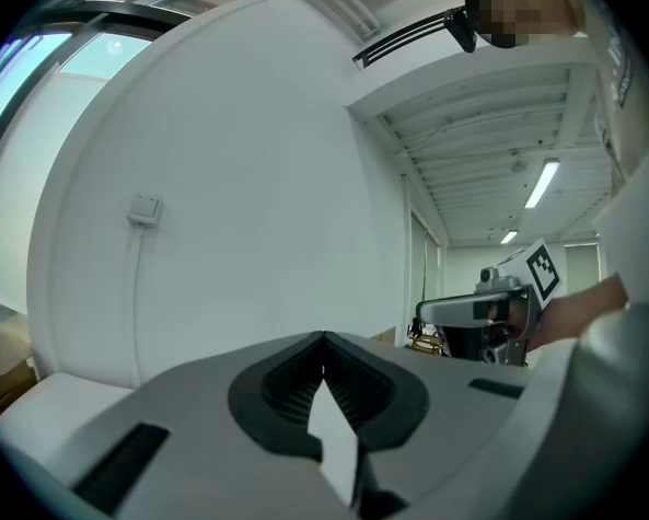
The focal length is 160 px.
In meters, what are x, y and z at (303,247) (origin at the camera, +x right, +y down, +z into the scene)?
(-0.087, -0.050, 0.686)

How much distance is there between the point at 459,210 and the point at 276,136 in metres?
3.25

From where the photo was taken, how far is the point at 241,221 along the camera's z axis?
50.7 centimetres

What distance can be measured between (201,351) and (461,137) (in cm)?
239.8

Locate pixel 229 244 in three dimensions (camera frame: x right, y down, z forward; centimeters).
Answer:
(-30.3, -4.7, 48.2)

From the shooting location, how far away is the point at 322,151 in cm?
76.6

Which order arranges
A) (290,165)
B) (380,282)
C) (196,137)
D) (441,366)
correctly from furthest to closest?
1. (380,282)
2. (290,165)
3. (196,137)
4. (441,366)

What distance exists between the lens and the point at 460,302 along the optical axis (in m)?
0.14

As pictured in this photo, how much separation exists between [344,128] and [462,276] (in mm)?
4474

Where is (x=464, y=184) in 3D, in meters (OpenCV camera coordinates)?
(1.956, -1.031, 1.761)

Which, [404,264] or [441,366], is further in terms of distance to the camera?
[404,264]

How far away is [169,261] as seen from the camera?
0.36m

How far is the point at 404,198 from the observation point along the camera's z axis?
1622 mm

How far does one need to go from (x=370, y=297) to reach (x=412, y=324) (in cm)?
179.9

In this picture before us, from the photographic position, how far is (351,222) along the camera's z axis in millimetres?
927

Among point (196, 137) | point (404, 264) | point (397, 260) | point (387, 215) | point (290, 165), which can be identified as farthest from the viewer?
point (404, 264)

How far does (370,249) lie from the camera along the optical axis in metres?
1.06

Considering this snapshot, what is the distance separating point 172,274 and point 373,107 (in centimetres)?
152.0

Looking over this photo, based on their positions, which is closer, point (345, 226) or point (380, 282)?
point (345, 226)

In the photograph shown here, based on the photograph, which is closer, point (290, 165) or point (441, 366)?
point (441, 366)

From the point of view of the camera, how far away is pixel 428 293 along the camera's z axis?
9.816 ft

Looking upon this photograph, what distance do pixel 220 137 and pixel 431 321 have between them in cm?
73.5

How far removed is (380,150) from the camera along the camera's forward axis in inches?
50.19
